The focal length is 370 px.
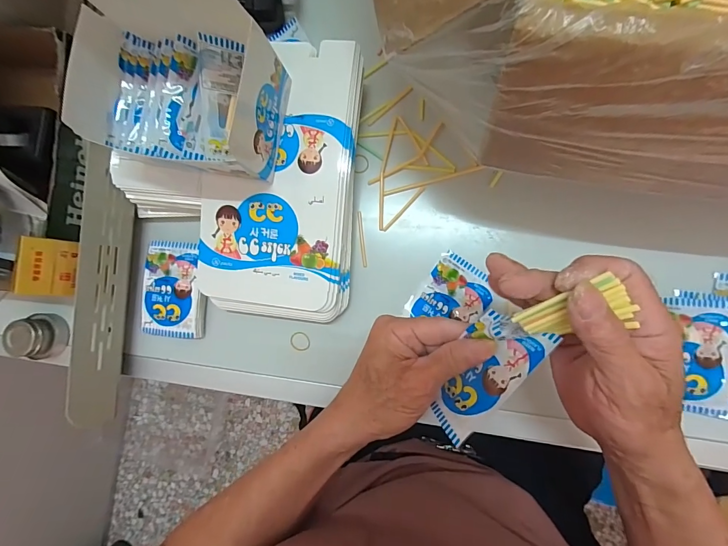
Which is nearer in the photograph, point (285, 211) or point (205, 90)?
point (205, 90)

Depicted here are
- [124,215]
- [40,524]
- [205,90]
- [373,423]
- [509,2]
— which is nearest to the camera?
[509,2]

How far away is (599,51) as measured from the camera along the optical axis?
0.562ft

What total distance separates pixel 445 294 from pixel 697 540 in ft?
0.794

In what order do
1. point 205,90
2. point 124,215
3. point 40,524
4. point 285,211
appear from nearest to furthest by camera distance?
point 205,90 → point 285,211 → point 124,215 → point 40,524

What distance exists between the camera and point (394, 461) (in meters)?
0.363

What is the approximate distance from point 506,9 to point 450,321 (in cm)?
19.6

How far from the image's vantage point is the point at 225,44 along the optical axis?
1.007 feet

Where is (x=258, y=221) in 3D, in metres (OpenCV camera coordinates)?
(-0.103, -0.051, 0.363)

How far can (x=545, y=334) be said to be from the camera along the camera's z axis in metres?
0.247

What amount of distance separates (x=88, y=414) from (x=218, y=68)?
0.357 metres

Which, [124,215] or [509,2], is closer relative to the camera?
[509,2]

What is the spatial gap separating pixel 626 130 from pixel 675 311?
22.2 cm

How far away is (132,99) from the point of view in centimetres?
33.5

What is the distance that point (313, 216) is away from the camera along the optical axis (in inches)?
13.94

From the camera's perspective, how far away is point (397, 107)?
408 mm

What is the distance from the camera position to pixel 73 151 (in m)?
0.396

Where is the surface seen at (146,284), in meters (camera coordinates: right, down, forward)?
(-0.237, 0.012, 0.404)

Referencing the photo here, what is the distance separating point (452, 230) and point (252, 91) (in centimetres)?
22.6

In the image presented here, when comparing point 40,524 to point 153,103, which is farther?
point 40,524

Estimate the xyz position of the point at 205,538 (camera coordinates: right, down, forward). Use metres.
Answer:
(-0.122, 0.204, 0.285)

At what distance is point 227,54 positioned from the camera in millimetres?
310

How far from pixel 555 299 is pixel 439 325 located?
0.086 m
